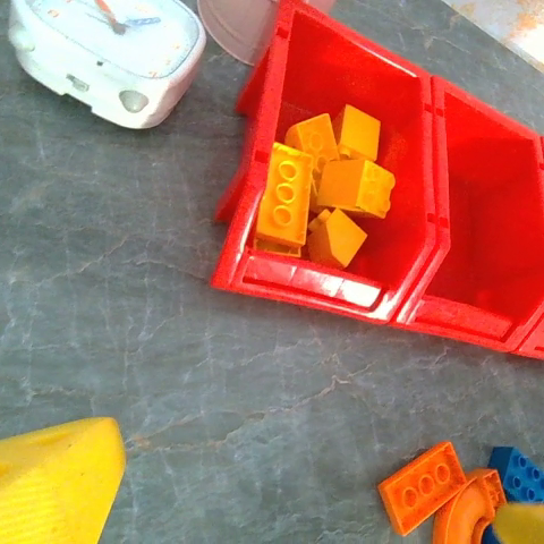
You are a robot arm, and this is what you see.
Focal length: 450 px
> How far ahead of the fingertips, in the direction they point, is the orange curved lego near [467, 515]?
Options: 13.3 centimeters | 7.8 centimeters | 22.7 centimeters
13.3 centimeters
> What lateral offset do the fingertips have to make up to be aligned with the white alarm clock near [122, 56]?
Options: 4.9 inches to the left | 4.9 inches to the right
4.9 inches to the left
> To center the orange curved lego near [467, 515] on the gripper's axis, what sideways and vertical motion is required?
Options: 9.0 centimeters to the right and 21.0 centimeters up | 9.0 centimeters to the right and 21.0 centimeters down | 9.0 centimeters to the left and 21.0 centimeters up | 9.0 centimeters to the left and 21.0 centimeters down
9.0 centimeters to the right and 21.0 centimeters down
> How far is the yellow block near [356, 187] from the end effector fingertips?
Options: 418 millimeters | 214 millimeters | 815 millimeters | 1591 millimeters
214 millimeters
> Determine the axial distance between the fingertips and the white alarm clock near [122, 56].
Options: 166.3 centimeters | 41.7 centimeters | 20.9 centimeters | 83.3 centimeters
20.9 centimeters
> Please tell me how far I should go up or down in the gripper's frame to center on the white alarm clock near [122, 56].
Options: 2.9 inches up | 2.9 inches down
2.9 inches up
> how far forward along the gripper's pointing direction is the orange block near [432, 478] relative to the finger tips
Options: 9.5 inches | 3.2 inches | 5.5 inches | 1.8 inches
5.5 inches
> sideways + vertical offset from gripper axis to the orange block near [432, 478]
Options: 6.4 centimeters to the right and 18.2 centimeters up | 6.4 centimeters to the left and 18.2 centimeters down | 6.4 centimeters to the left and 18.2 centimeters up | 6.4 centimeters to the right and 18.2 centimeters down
6.4 centimeters to the right and 18.2 centimeters down
